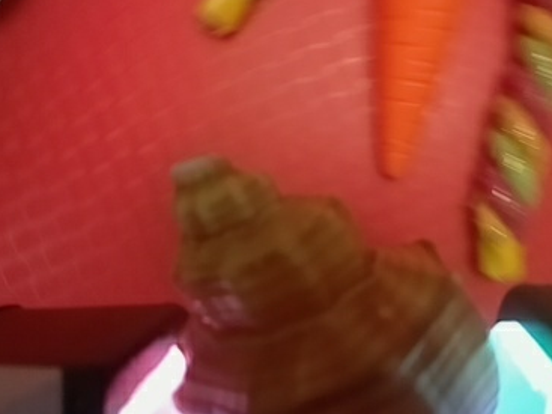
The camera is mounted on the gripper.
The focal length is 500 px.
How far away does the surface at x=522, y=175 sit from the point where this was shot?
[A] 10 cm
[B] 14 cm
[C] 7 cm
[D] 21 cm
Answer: [B] 14 cm
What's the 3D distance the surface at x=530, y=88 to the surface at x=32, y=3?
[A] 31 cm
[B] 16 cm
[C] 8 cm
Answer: [B] 16 cm
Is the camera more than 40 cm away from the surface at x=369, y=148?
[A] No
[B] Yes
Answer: [A] No
